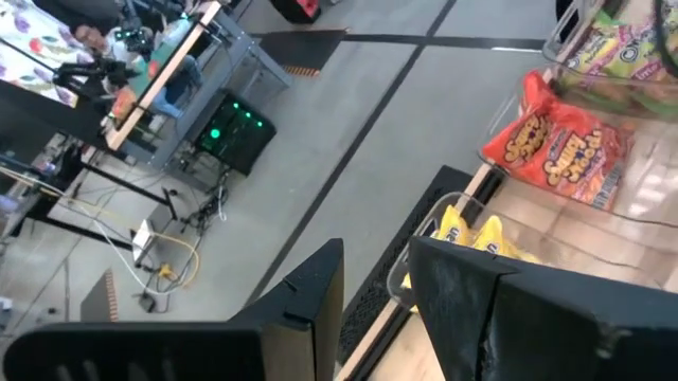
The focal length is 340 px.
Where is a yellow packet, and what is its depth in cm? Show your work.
Position in the image: (450, 229)
Endpoints: (441, 221), (469, 234)
Size in the image = √((469 - 441)² + (234 - 221)²) = 31 px
Actual size ≈ 4.0 cm
Depth = focal length × actual size / size in the image = 340 × 4.0 / 31 = 43.9 cm
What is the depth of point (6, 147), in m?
2.21
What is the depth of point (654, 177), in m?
0.43
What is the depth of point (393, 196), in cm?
171.7
